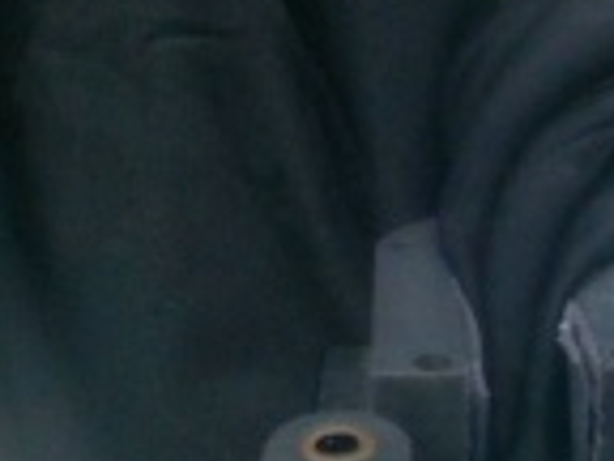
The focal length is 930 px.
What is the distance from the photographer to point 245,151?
0.459 ft

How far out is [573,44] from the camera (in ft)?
0.312

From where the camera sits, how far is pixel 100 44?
0.148 m

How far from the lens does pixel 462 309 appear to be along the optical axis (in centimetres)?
8.7

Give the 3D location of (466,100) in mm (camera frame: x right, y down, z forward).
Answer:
(19, -16, 110)

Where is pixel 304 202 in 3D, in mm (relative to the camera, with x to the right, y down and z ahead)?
(0, -4, 135)

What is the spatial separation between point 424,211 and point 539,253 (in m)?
0.029

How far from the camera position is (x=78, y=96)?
0.148 m

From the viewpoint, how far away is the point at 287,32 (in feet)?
0.458

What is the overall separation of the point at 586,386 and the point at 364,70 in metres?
0.059

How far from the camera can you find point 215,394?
5.35 inches

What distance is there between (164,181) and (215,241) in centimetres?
1.2

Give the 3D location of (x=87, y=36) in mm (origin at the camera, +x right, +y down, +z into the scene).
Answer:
(-33, -30, 149)

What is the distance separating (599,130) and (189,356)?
0.070m

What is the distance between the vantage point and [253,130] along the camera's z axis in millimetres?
140

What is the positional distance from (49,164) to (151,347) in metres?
0.033

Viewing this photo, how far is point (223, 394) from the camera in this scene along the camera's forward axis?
136 mm
